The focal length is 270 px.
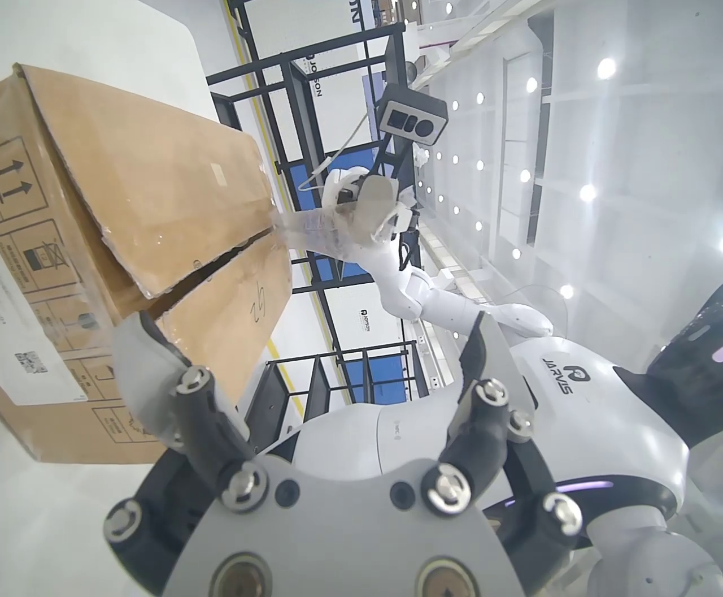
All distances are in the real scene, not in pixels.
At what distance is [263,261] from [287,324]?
224.0cm

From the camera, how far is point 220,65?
192.4cm

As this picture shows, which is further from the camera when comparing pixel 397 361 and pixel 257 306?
pixel 397 361

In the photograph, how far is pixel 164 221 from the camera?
6.60 inches

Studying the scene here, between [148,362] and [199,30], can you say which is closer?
[148,362]

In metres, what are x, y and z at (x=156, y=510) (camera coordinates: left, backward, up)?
(0.046, -0.061, -0.050)

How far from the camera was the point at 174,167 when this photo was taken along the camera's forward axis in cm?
18.7

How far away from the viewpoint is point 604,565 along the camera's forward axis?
0.289 meters

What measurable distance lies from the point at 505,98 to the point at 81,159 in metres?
6.426

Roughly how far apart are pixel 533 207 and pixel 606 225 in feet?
4.291

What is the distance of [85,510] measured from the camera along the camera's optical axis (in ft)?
0.767

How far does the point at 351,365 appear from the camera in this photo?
368.4 centimetres

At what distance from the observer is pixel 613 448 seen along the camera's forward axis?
1.034 ft

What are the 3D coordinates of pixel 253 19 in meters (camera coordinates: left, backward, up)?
(0.831, -2.252, 2.555)

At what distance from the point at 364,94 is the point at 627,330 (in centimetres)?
448.4

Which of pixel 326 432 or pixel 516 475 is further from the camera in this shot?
pixel 326 432

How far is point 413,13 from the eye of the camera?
4.629 metres

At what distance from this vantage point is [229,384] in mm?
229

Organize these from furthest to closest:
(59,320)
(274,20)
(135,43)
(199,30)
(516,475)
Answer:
1. (274,20)
2. (199,30)
3. (135,43)
4. (59,320)
5. (516,475)

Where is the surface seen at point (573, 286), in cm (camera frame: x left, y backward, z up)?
(-353.2, -404.4, 25.6)

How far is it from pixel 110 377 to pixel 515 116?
245.89 inches

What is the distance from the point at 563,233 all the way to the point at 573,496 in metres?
5.094

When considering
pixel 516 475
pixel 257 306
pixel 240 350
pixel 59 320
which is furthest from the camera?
pixel 257 306
